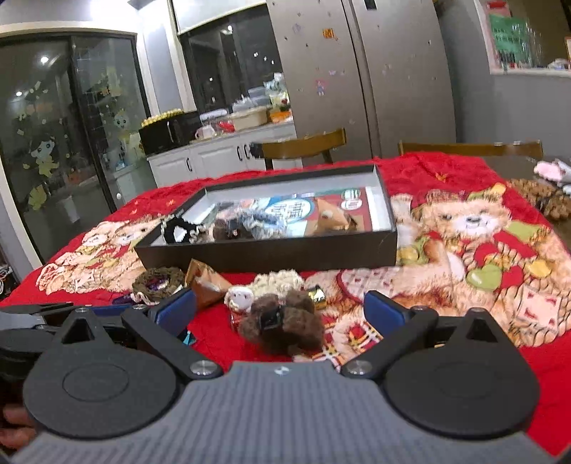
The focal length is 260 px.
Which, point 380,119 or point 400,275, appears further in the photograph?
point 380,119

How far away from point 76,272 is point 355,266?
18.59 inches

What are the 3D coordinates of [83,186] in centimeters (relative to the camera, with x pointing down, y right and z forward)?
(-30.5, -147.9, 156.4)

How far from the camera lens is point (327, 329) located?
194mm

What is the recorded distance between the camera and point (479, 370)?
44 mm

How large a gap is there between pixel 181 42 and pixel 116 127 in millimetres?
1038

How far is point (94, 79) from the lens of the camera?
1.536 m

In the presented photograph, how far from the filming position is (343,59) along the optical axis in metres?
1.165

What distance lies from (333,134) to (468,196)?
0.832 m

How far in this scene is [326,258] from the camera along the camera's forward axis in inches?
10.03

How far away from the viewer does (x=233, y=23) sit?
1.829 metres

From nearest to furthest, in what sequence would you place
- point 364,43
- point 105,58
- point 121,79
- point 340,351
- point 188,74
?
point 340,351
point 364,43
point 105,58
point 121,79
point 188,74

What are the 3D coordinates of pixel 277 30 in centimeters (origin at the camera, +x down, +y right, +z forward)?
(-105.3, -2.4, 114.5)

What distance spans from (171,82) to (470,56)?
7.881 feet

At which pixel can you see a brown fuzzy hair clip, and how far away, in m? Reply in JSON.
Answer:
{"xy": [286, 328], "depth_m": 0.165}

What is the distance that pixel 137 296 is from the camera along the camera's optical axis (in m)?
0.239

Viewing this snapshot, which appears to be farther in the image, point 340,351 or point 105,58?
point 105,58

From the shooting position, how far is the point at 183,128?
1977 millimetres
